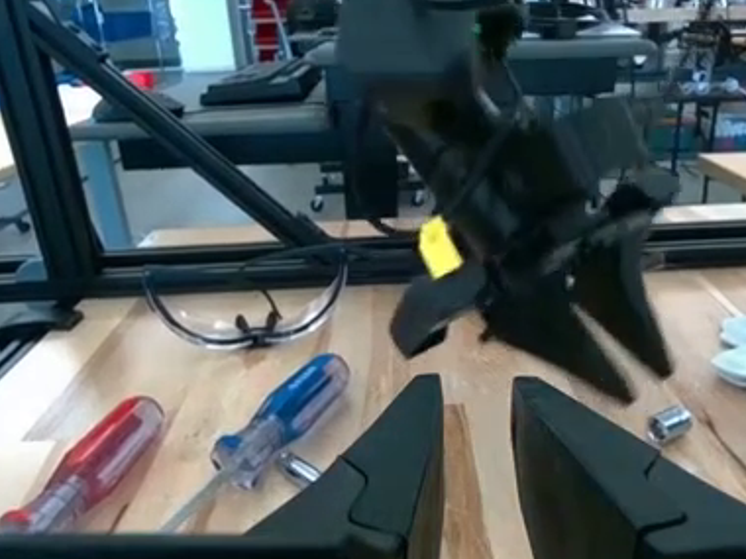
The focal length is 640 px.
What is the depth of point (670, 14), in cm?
225.6
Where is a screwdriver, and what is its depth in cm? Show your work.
Position in the image: (95, 463)
Edges: (65, 454), (106, 496)
Size in the image = sqrt((106 - 65)^2 + (496 - 454)^2) = 59 px
Real size ≈ 2.9 cm
Distance from the camera = focal length * real size / size in the image = 640 * 2.9 / 59 = 31.5 cm
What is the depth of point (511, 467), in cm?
33.9
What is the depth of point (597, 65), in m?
0.84
